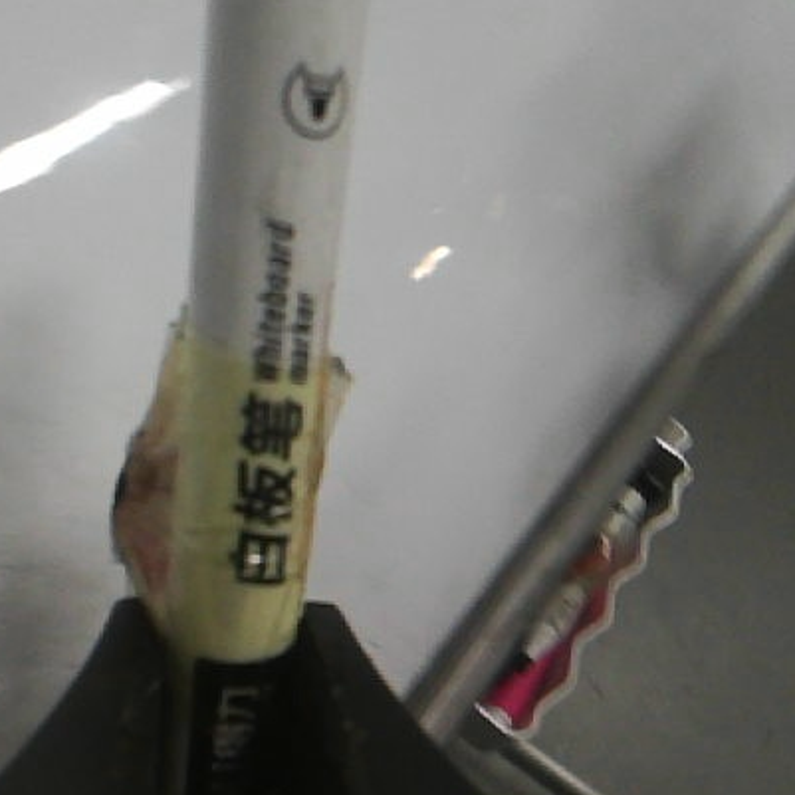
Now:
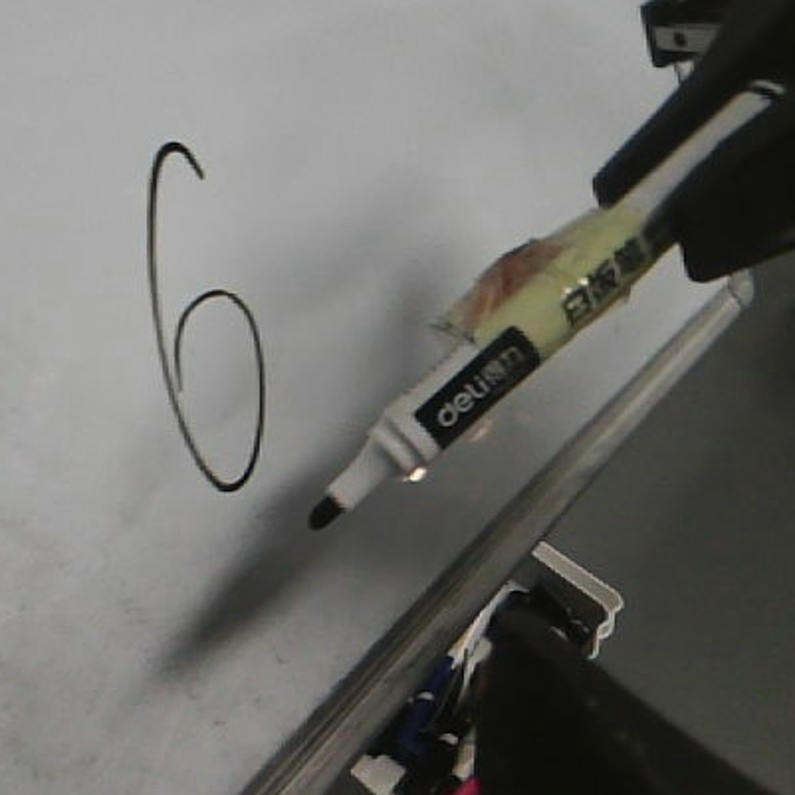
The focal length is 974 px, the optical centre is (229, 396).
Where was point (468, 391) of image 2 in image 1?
moved
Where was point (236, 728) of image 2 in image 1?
hidden
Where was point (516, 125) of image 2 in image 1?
out of view
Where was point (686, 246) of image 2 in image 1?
moved
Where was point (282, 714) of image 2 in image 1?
hidden
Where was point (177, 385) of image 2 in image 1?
hidden
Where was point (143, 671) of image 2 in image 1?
hidden
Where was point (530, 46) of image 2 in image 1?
out of view
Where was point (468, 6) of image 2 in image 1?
out of view
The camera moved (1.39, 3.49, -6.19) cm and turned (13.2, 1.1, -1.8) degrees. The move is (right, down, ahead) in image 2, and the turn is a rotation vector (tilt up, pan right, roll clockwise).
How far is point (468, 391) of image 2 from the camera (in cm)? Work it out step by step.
In image 1: it moved, so can't triangulate
Estimated depth ≈ 18.4 cm
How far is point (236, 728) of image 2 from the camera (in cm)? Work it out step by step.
In image 1: hidden, so can't triangulate
Estimated depth ≈ 25.1 cm
